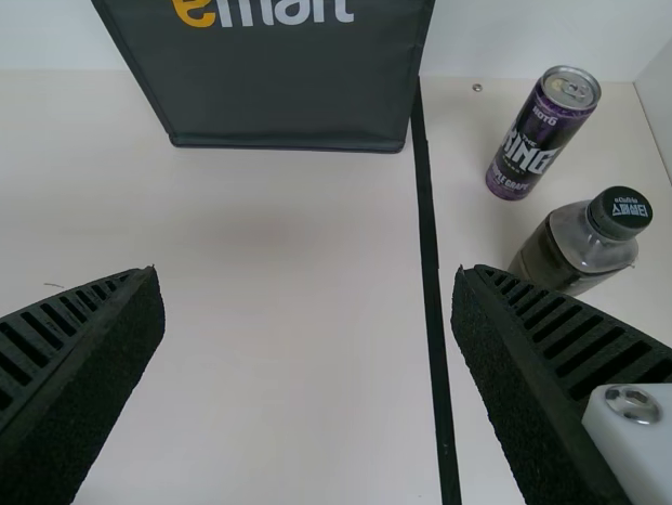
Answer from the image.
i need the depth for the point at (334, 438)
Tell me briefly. Somewhere near 396 mm.
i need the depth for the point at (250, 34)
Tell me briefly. Somewhere near 374 mm.
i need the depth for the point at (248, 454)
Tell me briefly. Somewhere near 389 mm.
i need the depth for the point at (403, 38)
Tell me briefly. Somewhere near 388 mm.
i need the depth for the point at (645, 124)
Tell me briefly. Somewhere near 561 mm.
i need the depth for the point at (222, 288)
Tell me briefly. Somewhere near 456 mm.
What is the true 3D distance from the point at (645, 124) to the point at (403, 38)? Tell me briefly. ~394 mm
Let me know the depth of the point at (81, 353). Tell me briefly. 79 mm, roughly.
